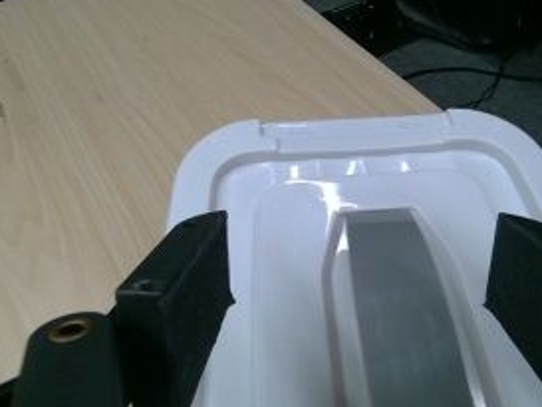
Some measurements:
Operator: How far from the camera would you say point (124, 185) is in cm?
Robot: 36.4
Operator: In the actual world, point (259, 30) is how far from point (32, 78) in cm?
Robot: 23.3
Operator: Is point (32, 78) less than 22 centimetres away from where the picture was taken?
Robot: no
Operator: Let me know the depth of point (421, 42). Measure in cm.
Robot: 157.9
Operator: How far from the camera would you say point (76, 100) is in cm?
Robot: 43.0
